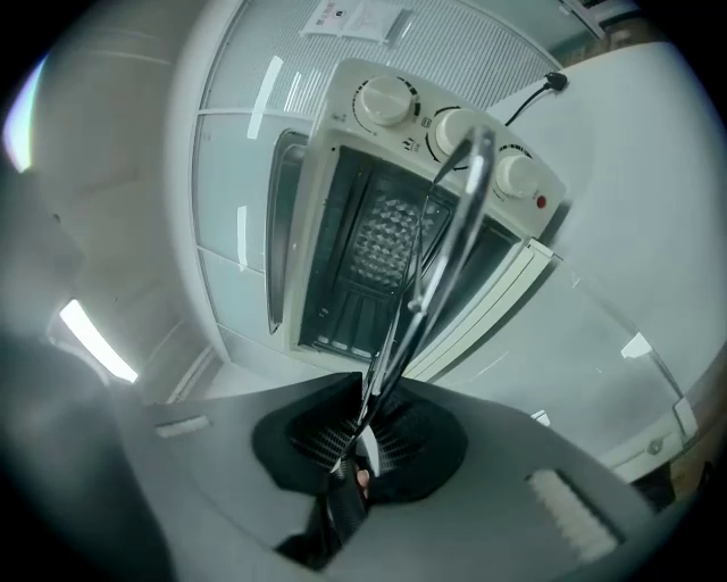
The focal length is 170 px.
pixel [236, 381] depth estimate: 2.242 m.
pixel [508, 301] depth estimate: 0.155 m.
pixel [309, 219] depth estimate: 0.162 m.
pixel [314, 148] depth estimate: 0.120 m.
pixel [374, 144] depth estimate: 0.116 m.
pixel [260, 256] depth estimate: 1.133 m.
